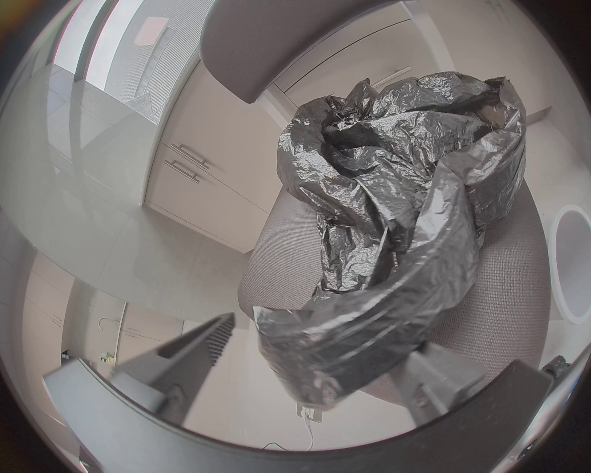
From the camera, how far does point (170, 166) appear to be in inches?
17.80

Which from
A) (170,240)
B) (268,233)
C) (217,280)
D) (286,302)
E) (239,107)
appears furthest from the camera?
(217,280)

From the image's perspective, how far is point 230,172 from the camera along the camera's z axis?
0.52 meters

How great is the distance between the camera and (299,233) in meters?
0.21

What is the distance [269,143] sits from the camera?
435 millimetres

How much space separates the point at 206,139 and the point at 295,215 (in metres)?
0.42

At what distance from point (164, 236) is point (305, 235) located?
0.80 meters

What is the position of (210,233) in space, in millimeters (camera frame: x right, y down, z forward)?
(-472, -18, 825)

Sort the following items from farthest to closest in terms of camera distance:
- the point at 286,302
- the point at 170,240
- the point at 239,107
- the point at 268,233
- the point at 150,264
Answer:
the point at 170,240, the point at 150,264, the point at 239,107, the point at 268,233, the point at 286,302

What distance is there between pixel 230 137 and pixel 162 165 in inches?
12.20

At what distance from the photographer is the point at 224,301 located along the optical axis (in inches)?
31.85

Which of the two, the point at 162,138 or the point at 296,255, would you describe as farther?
the point at 162,138

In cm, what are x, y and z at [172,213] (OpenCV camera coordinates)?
(-61.5, -11.8, 67.4)

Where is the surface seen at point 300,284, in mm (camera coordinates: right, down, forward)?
(5, 54, 177)

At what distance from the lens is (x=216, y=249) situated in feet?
2.88

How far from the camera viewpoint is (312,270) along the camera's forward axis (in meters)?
0.17

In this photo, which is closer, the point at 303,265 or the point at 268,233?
the point at 303,265

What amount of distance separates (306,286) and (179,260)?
78.9 cm

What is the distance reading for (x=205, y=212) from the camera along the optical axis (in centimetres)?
67.9

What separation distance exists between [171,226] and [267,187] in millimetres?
565

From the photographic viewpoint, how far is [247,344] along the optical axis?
820 millimetres

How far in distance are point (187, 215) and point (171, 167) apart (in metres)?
0.28

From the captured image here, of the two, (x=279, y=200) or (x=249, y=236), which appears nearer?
(x=279, y=200)
